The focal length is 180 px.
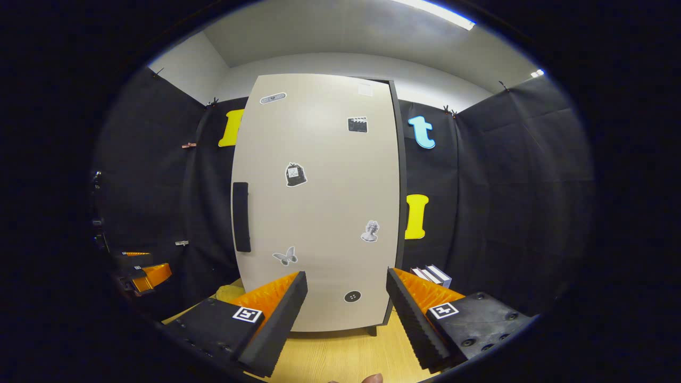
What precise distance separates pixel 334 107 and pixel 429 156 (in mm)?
764

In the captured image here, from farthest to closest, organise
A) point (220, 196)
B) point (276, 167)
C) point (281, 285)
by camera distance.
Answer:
point (220, 196) → point (276, 167) → point (281, 285)

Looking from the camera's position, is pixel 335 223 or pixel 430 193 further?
pixel 430 193

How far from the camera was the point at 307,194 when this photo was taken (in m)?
0.312

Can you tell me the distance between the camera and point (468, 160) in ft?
2.613

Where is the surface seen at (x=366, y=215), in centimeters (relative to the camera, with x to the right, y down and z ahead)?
(4.9, 4.3, 31.9)

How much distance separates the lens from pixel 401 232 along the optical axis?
32.3cm

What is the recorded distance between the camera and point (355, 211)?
318 millimetres

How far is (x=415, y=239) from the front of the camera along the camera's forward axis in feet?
2.787

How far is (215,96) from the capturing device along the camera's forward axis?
30.15 inches

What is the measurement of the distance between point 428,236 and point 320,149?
0.841m

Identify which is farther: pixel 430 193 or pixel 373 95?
pixel 430 193

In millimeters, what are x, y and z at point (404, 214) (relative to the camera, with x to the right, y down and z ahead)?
(127, 45, 324)

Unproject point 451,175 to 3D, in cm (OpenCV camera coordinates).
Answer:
(67.9, -13.4, 87.5)

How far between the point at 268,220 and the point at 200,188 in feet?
2.598

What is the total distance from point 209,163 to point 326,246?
2.994ft

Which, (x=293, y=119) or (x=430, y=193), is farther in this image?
(x=430, y=193)

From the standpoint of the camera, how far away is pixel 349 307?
311 mm

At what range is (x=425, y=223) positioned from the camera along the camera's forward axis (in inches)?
33.62

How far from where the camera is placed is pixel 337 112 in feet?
1.057

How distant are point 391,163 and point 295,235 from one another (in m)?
0.250

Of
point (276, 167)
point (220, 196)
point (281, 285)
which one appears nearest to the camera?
point (281, 285)

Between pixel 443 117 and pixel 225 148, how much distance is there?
1.419 meters
